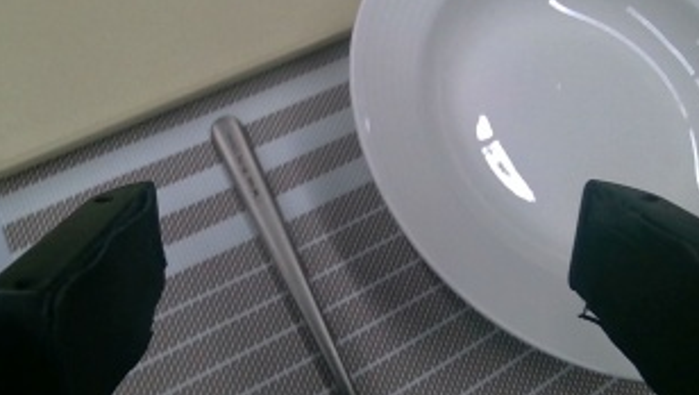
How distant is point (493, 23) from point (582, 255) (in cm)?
16.1

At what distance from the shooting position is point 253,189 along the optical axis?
19.4cm

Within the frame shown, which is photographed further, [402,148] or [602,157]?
[602,157]

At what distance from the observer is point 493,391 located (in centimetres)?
19.1

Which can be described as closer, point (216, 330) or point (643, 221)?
point (643, 221)

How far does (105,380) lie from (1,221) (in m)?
0.142

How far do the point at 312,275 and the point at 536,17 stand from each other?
0.160 meters

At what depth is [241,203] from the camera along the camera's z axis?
194mm

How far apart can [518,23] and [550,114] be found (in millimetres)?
46

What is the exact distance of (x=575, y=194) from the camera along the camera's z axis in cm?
21.6

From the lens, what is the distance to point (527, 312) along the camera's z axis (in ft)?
0.562

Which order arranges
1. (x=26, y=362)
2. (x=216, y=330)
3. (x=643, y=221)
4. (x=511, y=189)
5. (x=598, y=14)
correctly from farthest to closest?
(x=598, y=14), (x=511, y=189), (x=216, y=330), (x=643, y=221), (x=26, y=362)

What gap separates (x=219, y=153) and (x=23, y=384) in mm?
144

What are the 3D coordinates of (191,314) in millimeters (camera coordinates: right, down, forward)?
(-58, 43, 180)

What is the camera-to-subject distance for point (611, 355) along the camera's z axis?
0.170 meters

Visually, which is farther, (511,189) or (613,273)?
(511,189)

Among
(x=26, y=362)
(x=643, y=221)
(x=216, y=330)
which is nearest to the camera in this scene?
(x=26, y=362)

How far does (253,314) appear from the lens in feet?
0.603

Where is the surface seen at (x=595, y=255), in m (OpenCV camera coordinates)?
(0.044, 0.010, 0.092)

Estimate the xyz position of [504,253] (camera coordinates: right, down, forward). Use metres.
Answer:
(0.056, 0.020, 0.183)

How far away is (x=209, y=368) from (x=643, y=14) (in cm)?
24.7

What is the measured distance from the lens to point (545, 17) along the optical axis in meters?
0.235

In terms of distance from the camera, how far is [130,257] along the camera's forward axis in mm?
80
